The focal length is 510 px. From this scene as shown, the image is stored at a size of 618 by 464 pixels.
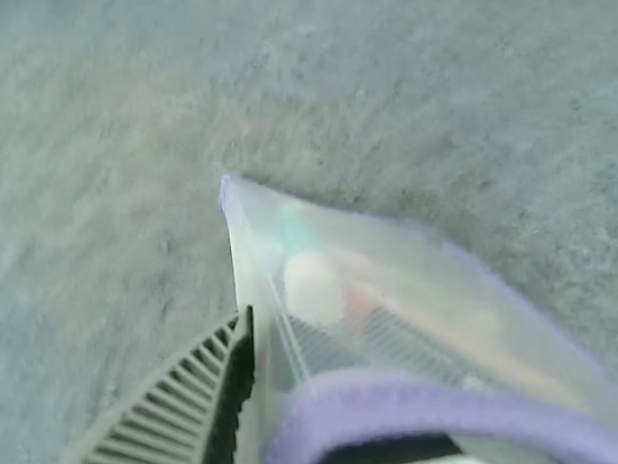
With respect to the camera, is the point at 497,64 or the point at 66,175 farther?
the point at 497,64

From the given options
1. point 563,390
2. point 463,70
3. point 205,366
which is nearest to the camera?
point 205,366

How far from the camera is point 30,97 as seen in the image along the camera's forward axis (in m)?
0.288

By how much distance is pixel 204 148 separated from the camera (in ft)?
0.962

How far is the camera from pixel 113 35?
30.6 centimetres

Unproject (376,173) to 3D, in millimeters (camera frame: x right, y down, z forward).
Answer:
(40, -35, 304)

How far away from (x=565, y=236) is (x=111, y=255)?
26.3cm

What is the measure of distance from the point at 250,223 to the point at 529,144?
18.5cm

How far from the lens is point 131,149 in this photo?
287 millimetres

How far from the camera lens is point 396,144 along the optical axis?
312mm

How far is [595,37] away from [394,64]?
14.7 centimetres

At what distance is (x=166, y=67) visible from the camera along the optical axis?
0.305 meters

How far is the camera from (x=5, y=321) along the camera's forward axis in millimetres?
252

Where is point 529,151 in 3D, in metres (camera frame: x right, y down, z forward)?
(0.138, -0.050, 0.323)

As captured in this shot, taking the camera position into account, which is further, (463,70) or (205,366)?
(463,70)

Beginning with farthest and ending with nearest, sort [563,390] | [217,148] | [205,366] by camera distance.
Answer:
[217,148] → [563,390] → [205,366]

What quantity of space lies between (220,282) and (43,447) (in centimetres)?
11.5

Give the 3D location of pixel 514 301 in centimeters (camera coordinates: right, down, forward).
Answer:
(11.5, 3.9, 28.7)

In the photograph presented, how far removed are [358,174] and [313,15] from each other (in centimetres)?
11.2

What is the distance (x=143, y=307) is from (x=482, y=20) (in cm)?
28.5

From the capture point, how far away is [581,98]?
34.0 centimetres

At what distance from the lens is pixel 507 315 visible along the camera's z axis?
0.906ft

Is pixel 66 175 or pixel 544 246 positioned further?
pixel 544 246
